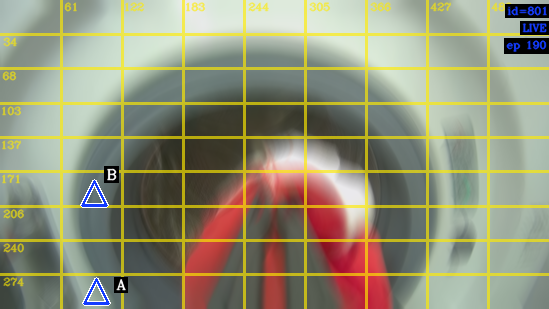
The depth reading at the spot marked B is one hundred seventy-four millimetres.
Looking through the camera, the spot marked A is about one hundred ninety-nine millimetres away.
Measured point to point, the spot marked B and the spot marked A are one hundred ten millimetres apart.
